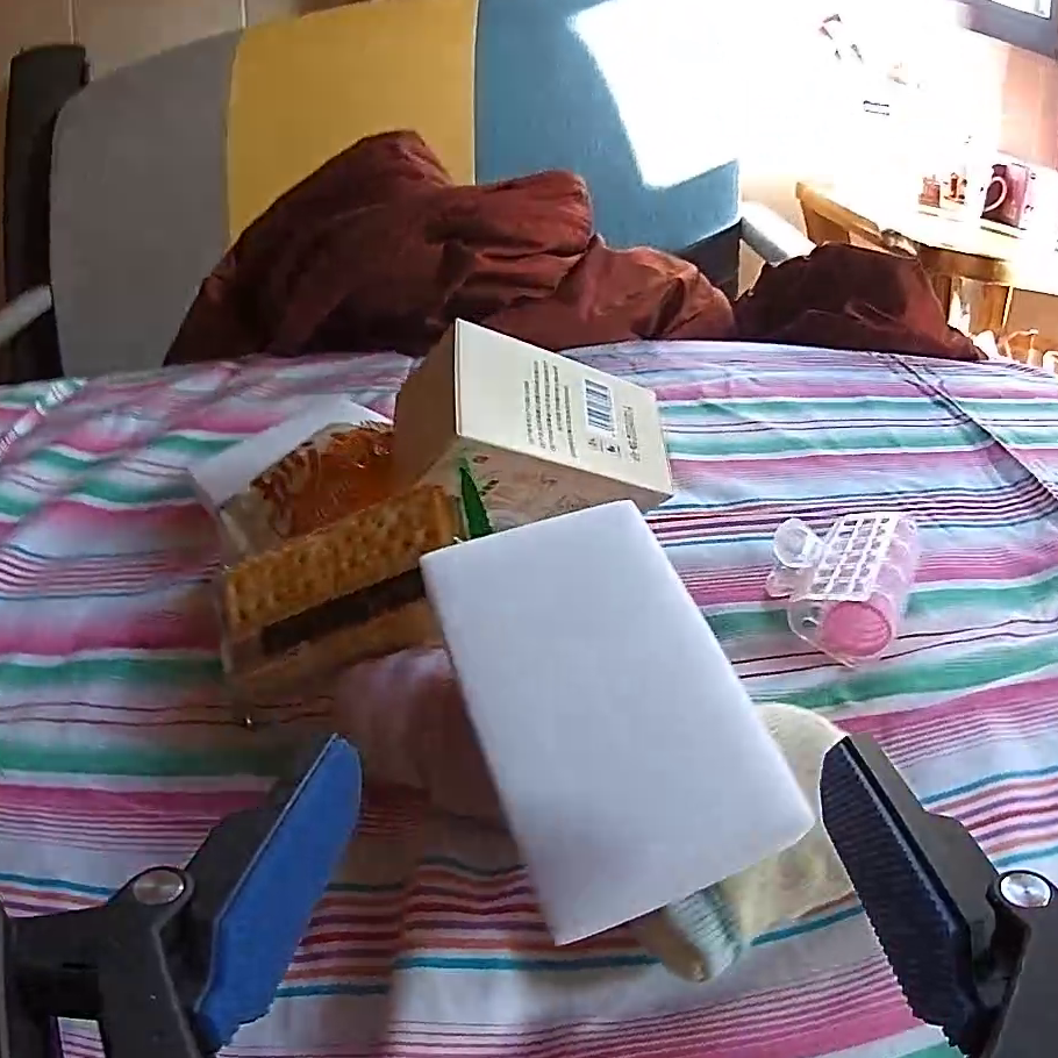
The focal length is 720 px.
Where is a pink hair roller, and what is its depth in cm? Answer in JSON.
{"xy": [848, 577], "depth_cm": 25.0}
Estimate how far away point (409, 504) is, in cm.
22.3
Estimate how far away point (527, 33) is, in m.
0.820
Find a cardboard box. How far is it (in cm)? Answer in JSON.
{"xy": [545, 426], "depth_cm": 24.4}
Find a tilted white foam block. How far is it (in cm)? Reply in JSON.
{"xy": [615, 705], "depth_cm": 15.0}
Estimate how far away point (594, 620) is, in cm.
16.4
